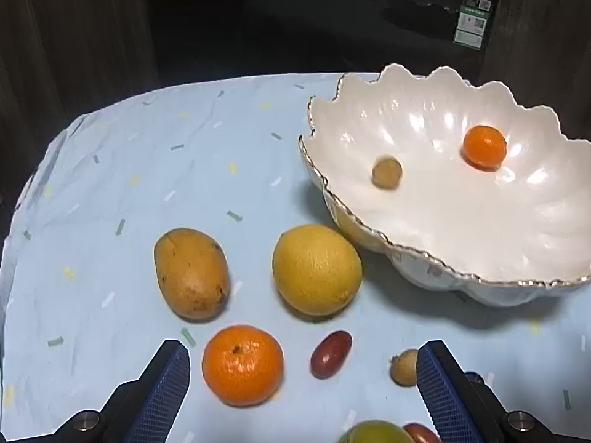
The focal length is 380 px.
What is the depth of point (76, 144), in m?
0.363
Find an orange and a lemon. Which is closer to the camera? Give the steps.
Orange: at (244, 357), depth ≈ 19.5 cm
Lemon: at (315, 266), depth ≈ 22.1 cm
Depths: 19.5 < 22.1
Answer: orange
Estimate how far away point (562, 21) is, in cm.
38.5
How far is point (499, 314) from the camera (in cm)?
24.8
